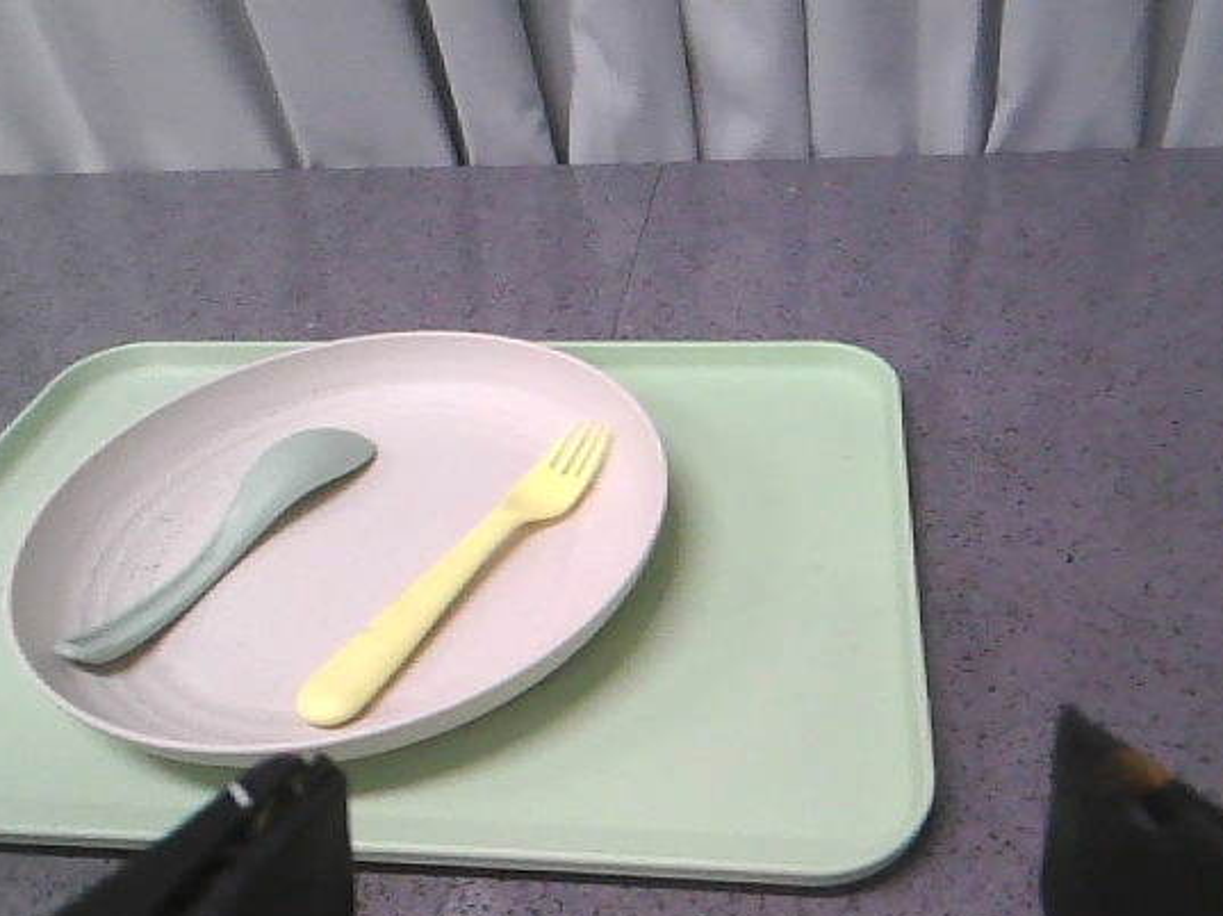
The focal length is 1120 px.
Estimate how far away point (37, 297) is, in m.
0.60
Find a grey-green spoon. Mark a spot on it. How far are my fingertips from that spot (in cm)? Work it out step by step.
Where the fingertips would meet: at (695, 828), depth ≈ 11.7 cm
Grey-green spoon: at (306, 461), depth ≈ 43.2 cm
Forward = object depth - fingertip depth = 43.2 - 11.7 = 31.5 cm
Right of the fingertips ≈ -14.1 cm
Down from the fingertips ≈ -5.5 cm
Total distance = √(forward² + right² + down²) = √(31.5² + (-14.1)² + (-5.5)²) = 34.9 cm
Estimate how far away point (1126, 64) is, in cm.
63.3
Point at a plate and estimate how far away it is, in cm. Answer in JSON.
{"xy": [458, 411], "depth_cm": 47.1}
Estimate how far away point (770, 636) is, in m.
0.37
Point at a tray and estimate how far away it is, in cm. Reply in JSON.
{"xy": [736, 734], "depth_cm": 34.0}
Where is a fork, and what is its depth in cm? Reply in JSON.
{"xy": [358, 673], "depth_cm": 36.3}
